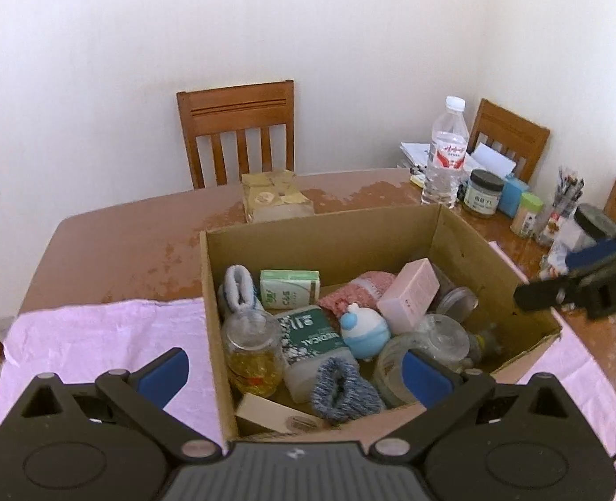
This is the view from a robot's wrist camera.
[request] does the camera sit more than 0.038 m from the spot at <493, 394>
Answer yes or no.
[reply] yes
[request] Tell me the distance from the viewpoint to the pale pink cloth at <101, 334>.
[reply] 0.317 m
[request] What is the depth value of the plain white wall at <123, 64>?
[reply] 0.784 m
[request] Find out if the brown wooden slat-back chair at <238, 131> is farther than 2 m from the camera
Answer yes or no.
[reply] no
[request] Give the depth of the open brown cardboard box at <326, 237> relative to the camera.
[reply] 0.354 m
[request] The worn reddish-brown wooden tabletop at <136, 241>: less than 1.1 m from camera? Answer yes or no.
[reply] yes
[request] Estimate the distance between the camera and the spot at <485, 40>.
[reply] 1.092 m
